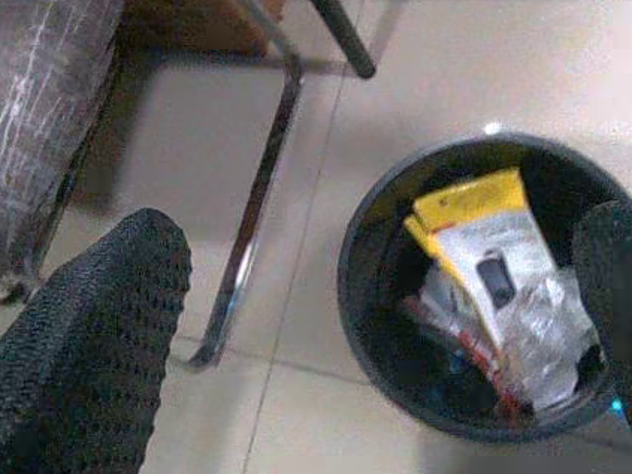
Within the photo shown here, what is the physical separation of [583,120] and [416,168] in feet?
1.09

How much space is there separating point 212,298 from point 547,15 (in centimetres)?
62.8

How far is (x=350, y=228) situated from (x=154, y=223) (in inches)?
18.70

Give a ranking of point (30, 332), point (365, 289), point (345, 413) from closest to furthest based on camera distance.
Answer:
point (30, 332) → point (365, 289) → point (345, 413)

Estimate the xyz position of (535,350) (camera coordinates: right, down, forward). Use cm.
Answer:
(21.5, 11.1, 59.8)

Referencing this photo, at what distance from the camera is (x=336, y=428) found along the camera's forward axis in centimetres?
78.7

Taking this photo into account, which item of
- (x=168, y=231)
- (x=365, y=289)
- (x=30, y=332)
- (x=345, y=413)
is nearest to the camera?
(x=30, y=332)

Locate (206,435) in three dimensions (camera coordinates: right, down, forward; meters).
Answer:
(-0.149, 0.269, 0.844)

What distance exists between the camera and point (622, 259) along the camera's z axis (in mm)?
86

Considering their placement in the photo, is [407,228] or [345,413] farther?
[345,413]

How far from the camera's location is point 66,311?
7.2cm

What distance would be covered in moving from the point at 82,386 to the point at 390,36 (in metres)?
0.91

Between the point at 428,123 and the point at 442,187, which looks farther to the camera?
the point at 428,123

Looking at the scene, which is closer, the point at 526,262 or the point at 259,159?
the point at 526,262

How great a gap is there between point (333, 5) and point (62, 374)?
2.488ft

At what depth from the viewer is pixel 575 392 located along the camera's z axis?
578mm

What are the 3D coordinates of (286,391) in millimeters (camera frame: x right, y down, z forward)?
(-41, 204, 823)

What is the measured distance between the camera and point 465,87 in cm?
84.3

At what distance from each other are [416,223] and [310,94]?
0.39 meters

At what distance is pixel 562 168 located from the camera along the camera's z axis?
0.53 m

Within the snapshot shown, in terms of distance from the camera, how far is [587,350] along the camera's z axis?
1.947 feet

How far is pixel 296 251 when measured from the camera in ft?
2.86

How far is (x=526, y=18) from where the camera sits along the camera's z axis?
83.5 cm
